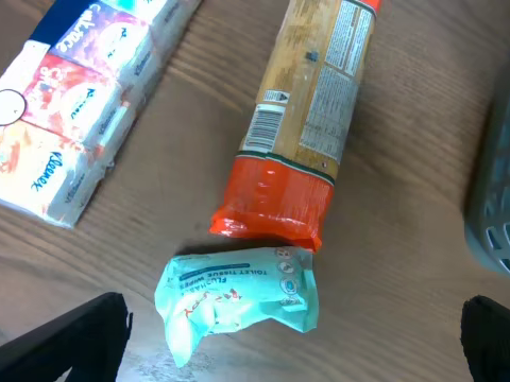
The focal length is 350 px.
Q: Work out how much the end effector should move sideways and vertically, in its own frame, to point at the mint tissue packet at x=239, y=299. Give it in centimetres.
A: 3.7 centimetres left / 9.6 centimetres down.
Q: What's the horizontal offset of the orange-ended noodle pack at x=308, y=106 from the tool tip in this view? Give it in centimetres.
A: 1.2 centimetres right.
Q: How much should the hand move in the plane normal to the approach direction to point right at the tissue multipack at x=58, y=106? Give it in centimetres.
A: 16.4 centimetres left / 2.1 centimetres up.
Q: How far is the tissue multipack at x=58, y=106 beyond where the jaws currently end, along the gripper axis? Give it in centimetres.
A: 16.9 centimetres.
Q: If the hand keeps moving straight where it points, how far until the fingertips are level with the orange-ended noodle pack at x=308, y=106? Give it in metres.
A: 0.225 metres.
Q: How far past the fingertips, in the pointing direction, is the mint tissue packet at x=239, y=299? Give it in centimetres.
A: 10.6 centimetres.
